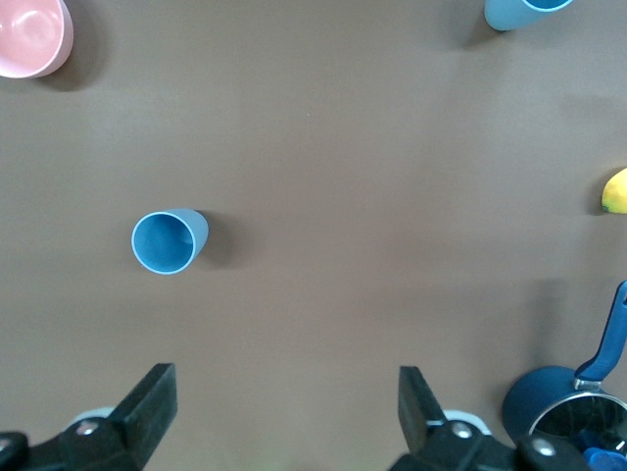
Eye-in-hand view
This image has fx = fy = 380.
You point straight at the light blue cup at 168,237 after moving 19.4 centimeters left and 1.5 centimeters up.
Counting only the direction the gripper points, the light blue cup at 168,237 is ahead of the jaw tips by 37.8 centimeters.
